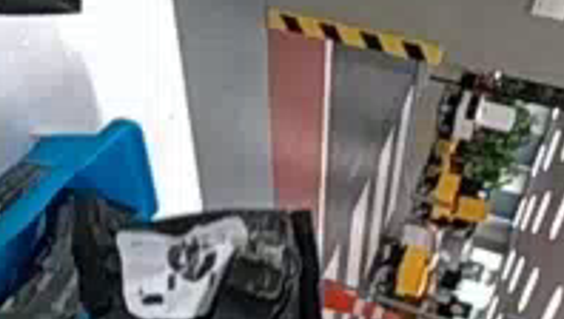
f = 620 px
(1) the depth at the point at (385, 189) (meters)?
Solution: approximately 7.078 m
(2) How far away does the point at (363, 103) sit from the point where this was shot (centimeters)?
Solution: approximately 492.7 cm
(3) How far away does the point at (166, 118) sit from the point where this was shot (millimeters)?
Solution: approximately 682 mm
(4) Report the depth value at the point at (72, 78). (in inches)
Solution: approximately 20.5 in
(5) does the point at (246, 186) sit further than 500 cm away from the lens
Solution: no
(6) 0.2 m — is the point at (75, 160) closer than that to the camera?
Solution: no
